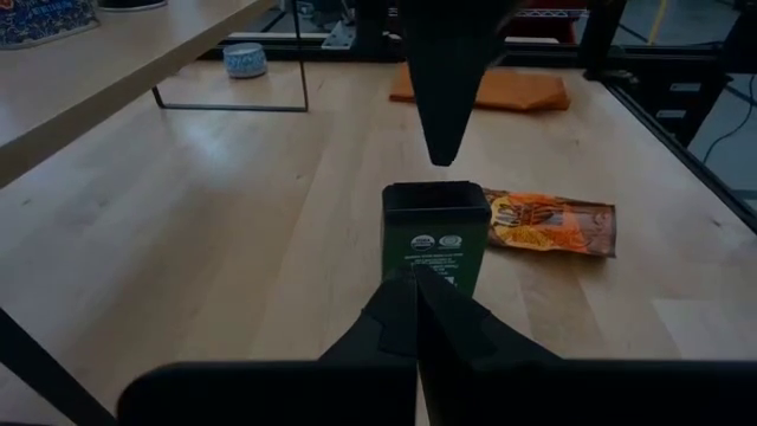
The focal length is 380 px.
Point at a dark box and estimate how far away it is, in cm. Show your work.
Location: (434, 231)
Opposite edges: (383, 237), (488, 238)
Apparent span = sqrt((488 - 383)^2 + (238 - 237)^2) = 105 px
Physical span: about 5.8 cm
Distance = focal length * physical span / apparent span = 380 * 5.8 / 105 = 21.0 cm
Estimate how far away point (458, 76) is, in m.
0.16
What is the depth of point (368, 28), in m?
0.63
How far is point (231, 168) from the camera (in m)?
0.38
